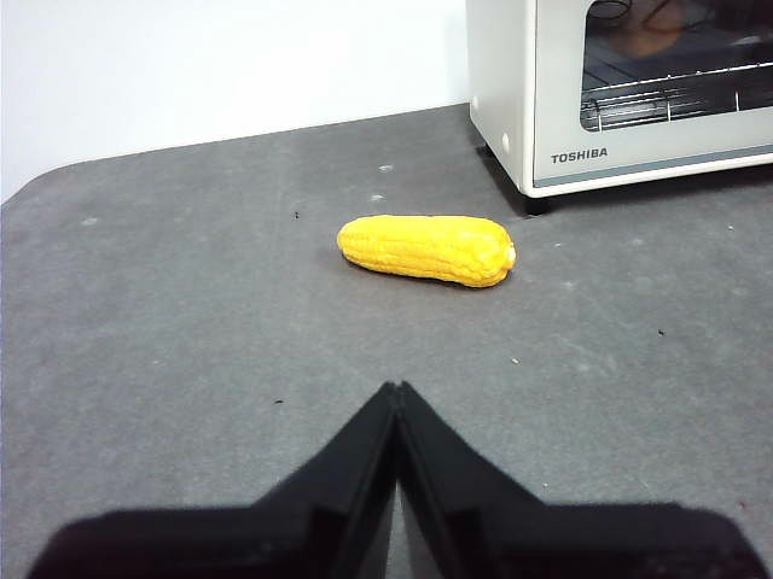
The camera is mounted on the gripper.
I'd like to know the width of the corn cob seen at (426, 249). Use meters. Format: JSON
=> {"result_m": 0.042}
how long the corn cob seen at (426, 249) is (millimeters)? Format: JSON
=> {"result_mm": 131}
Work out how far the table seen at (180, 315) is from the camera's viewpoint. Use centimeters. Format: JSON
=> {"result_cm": 38.3}
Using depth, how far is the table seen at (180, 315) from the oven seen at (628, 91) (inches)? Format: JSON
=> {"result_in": 13.6}
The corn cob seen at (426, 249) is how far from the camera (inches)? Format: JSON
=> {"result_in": 14.1}
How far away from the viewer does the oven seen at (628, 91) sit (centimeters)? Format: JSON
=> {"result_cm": 37.6}
